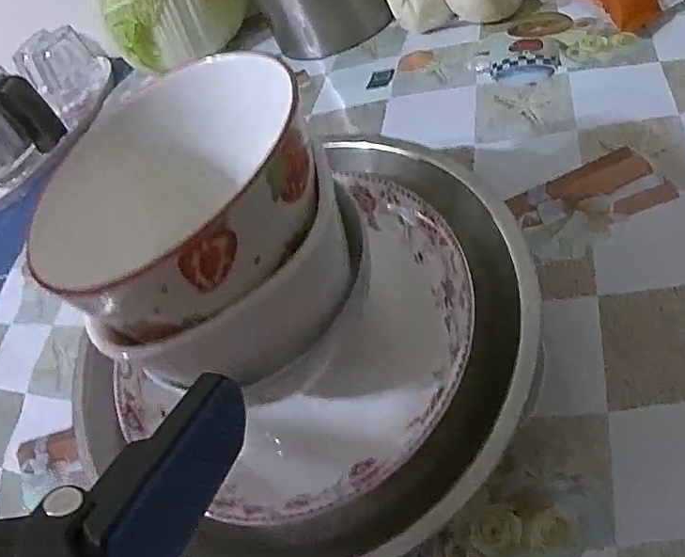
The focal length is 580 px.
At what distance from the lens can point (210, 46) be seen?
54.7cm

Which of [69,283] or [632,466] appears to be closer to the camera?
[69,283]

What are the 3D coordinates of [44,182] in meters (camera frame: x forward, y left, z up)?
(0.583, 0.341, 0.094)

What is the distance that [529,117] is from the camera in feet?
1.146

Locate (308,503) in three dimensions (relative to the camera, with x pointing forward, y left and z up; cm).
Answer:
(21.2, 1.6, -8.7)

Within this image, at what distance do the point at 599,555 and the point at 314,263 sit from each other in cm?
15.8

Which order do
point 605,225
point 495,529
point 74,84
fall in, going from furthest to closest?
point 74,84
point 605,225
point 495,529

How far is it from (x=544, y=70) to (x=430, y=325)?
226 millimetres

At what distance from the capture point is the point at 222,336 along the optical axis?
0.179 metres

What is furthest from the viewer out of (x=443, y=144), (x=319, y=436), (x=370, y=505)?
(x=443, y=144)

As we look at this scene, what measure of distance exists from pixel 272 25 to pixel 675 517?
0.503m

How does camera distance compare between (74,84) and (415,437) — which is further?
(74,84)

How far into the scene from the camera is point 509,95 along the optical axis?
14.50 inches

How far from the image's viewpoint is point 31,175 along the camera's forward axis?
58.7 cm

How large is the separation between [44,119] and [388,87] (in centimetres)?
40.6

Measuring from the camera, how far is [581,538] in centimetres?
20.3

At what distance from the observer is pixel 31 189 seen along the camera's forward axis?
59.1cm

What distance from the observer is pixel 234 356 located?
7.45 inches

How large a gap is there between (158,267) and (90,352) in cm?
16.6

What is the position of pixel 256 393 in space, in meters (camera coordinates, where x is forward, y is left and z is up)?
(0.206, 0.032, -0.042)

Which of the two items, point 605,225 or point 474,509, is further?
point 605,225

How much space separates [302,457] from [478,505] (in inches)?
3.06

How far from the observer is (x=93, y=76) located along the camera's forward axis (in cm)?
67.1
